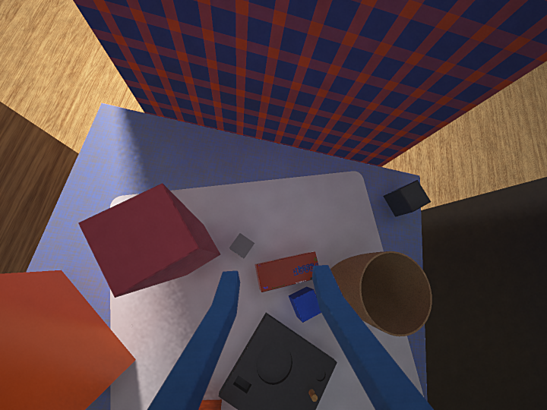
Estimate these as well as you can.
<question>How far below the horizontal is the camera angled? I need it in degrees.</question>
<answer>73 deg</answer>
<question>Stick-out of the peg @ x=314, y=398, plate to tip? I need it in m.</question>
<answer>0.012 meters</answer>
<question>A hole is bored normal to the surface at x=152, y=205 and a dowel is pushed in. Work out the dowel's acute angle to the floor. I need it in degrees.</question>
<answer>90 deg</answer>
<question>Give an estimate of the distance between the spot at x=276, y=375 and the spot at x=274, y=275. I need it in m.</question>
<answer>0.134 meters</answer>
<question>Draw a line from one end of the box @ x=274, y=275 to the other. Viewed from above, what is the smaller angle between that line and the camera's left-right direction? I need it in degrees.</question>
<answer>12 deg</answer>
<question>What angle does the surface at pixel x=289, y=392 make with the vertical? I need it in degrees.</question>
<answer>90 deg</answer>
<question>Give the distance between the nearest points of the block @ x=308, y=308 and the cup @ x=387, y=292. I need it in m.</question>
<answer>0.024 meters</answer>
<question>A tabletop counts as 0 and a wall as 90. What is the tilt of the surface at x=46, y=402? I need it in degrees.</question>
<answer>90 deg</answer>
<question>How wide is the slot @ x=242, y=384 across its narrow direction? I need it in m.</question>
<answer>0.011 meters</answer>
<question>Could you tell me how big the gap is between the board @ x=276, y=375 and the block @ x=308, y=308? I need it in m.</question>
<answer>0.019 meters</answer>
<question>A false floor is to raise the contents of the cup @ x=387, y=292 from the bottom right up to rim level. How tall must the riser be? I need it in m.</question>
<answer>0.116 meters</answer>
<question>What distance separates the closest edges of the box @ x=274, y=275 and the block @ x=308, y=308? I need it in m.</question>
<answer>0.013 meters</answer>
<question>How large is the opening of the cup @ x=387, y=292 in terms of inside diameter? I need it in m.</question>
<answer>0.082 meters</answer>
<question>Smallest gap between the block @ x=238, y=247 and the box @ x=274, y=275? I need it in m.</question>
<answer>0.019 meters</answer>
